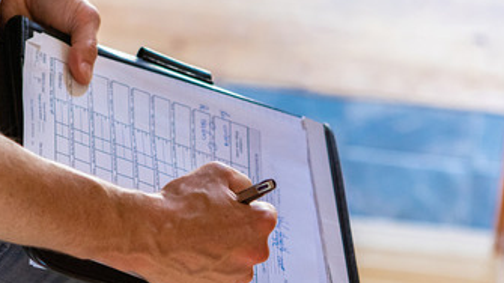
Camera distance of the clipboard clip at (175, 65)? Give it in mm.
1294 millimeters
